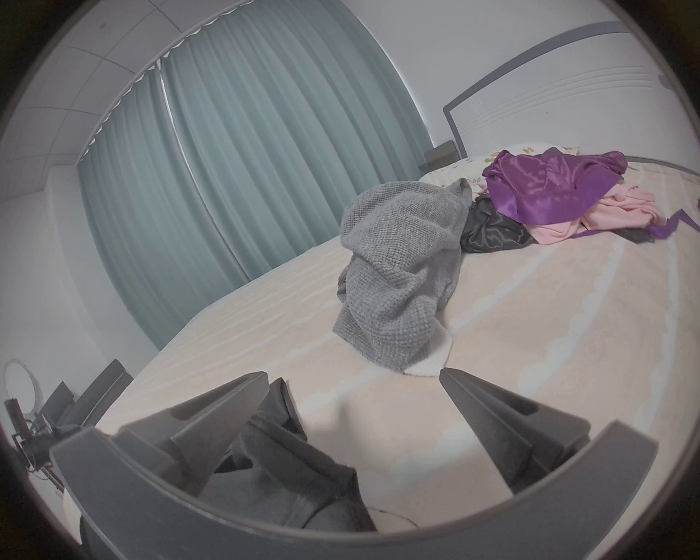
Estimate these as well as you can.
1. Which is the closer of the two, the surface at (188, 302) or the surface at (216, 371)?
The surface at (216, 371)
2. Looking at this photo, what's the depth of the surface at (269, 286)? Use centimeters.
64.6 cm
3. From the camera, how far is the surface at (490, 340)? Use centimeters.
11.3 cm
